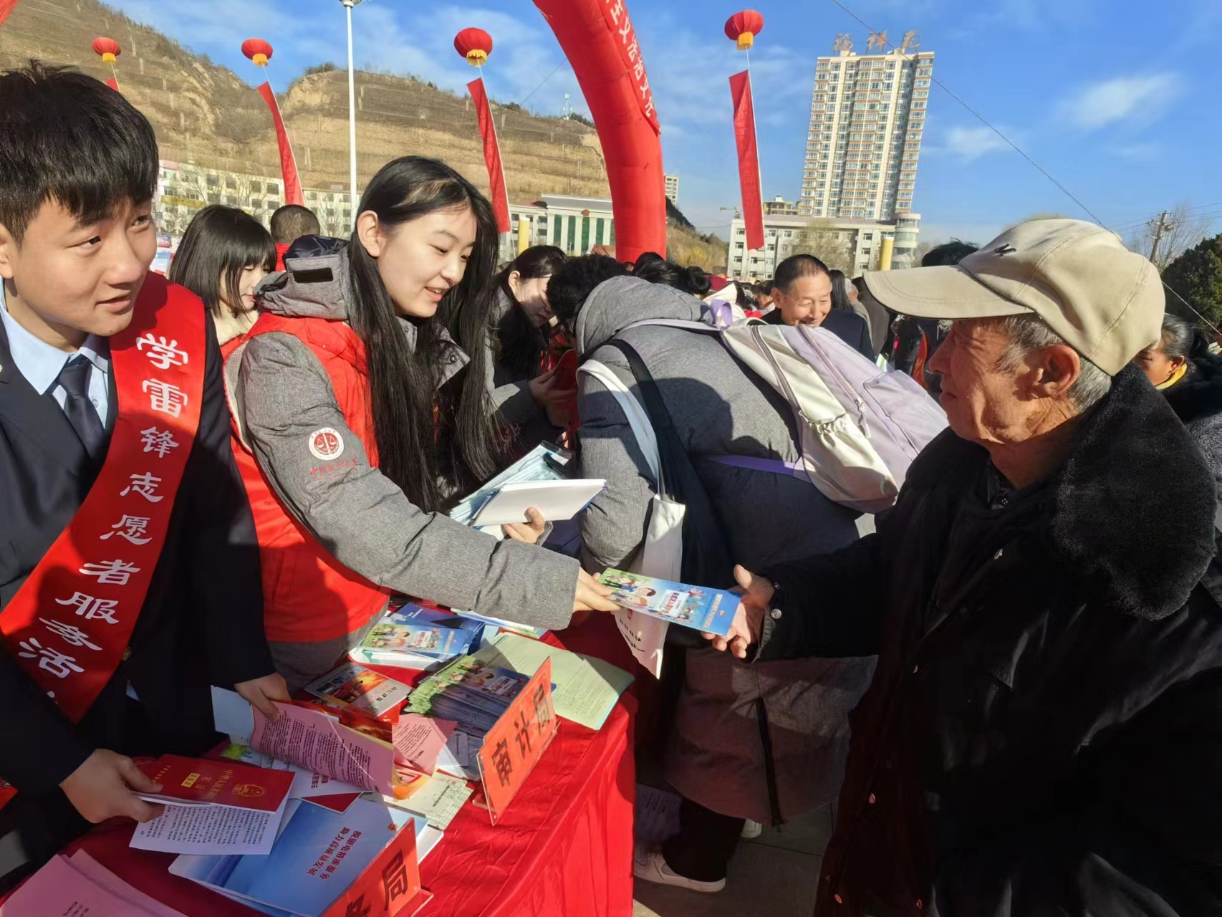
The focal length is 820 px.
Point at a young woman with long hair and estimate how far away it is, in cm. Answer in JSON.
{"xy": [384, 428], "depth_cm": 122.2}
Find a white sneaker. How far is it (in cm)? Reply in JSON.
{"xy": [667, 875], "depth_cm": 160.1}
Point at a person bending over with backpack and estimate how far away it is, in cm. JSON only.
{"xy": [749, 529], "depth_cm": 136.8}
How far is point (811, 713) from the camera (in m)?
1.392
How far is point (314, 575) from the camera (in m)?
1.162
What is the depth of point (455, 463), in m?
1.588
